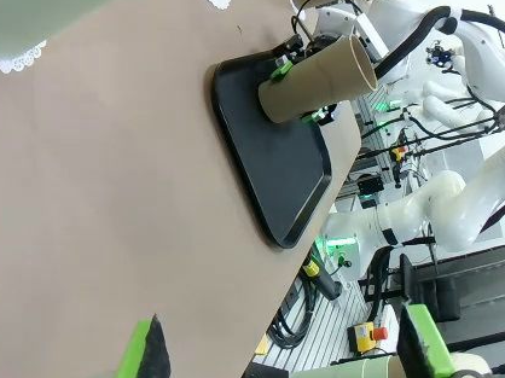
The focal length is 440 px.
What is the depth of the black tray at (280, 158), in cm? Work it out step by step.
Real size ≈ 27.8 cm
Edge pixels: (241, 58), (308, 222)
Size in the image = √((308 - 241)² + (222 - 58)²) = 177 px
Depth = focal length · real size / size in the image = 440 · 27.8 / 177 = 69.1 cm
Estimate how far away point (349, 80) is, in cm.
56.9
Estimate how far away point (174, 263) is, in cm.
38.0
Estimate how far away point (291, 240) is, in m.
0.617
